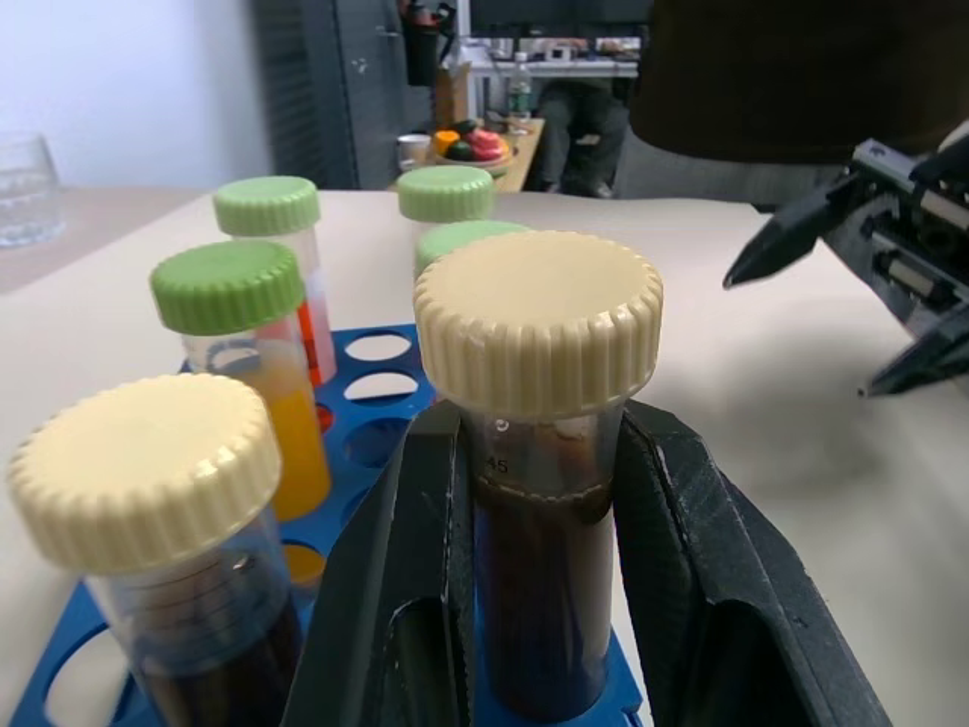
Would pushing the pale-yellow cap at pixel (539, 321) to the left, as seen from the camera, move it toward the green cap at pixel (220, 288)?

Yes.

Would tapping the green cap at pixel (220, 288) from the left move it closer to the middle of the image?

Yes.

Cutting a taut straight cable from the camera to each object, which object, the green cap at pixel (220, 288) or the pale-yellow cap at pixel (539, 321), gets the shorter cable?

The pale-yellow cap.

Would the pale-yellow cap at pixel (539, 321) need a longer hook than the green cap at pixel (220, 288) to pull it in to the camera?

No.

